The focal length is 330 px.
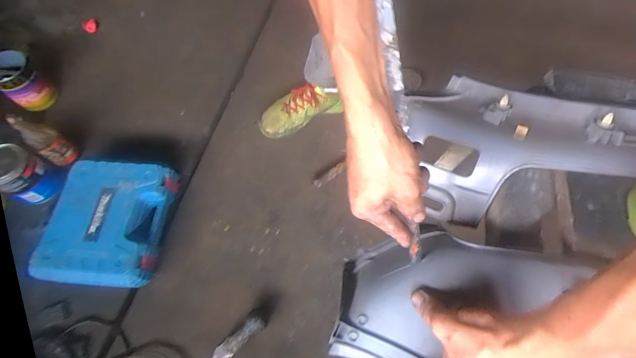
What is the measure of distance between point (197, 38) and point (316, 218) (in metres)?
0.74

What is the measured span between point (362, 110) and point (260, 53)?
0.86m

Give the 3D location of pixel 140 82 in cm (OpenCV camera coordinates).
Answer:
(-58.4, -31.6, 107.9)

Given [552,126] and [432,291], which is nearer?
[432,291]

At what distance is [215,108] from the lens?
3.283 feet

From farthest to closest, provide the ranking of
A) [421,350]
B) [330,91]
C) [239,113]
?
[239,113], [330,91], [421,350]

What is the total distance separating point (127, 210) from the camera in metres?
0.72

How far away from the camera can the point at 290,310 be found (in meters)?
0.71

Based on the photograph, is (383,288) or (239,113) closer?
(383,288)

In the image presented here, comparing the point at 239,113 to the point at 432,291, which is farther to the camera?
the point at 239,113

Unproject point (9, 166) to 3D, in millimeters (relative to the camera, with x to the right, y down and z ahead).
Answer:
(-682, -27, 727)

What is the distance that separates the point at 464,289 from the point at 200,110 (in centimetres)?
85.3

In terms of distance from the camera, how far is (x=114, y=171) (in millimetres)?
757

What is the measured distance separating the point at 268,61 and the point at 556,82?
2.608 ft

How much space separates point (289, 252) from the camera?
76.2 centimetres

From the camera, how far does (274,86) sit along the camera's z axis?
1017 mm

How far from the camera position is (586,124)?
410 millimetres

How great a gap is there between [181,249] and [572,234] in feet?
2.31

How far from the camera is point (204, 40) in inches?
43.38

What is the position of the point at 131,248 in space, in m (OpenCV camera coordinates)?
(-0.390, 0.145, 0.688)

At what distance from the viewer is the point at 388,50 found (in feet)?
0.88

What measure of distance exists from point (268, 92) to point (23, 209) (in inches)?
26.54

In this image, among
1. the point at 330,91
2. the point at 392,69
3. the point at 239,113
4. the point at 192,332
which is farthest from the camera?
the point at 239,113
